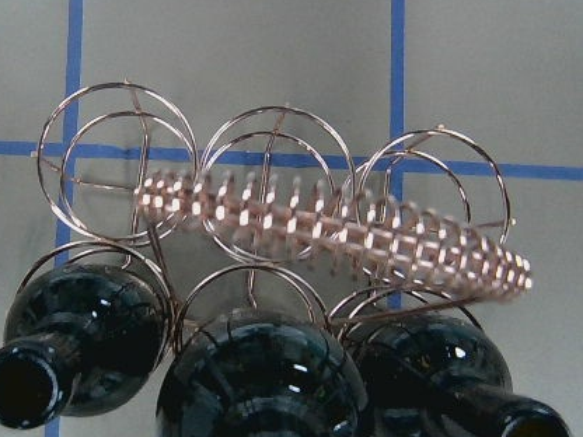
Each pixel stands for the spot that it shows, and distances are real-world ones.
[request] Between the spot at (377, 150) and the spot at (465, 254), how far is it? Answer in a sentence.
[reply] A string stretched from the spot at (465, 254) to the spot at (377, 150) would measure 34 cm.
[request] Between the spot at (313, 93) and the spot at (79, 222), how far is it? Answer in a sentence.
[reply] A string stretched from the spot at (79, 222) to the spot at (313, 93) would measure 19 cm.
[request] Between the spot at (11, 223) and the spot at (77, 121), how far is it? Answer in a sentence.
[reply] A string stretched from the spot at (77, 121) to the spot at (11, 223) would measure 9 cm.
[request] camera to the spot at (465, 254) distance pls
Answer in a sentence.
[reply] The spot at (465, 254) sits 15 cm from the camera.
